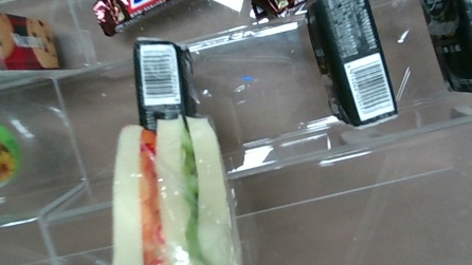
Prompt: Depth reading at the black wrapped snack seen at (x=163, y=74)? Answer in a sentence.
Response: I'd say 8.5 in.

